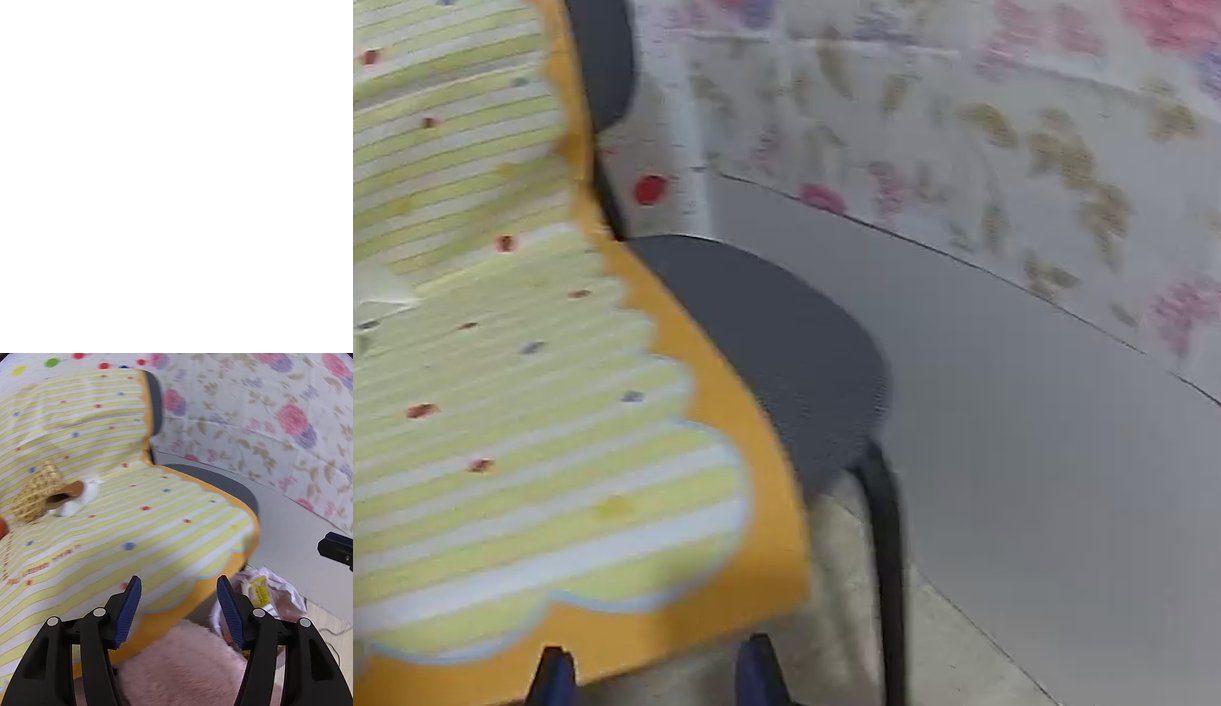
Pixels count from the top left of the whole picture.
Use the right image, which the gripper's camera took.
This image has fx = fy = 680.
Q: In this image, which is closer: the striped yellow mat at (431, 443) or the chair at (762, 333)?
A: The striped yellow mat.
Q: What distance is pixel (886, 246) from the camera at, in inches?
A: 26.2 in.
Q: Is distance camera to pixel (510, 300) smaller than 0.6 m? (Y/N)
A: Y.
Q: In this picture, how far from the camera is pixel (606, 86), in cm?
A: 52.7 cm.
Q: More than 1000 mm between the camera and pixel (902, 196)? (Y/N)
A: N.
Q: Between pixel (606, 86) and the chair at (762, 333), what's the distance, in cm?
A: 30.2 cm.
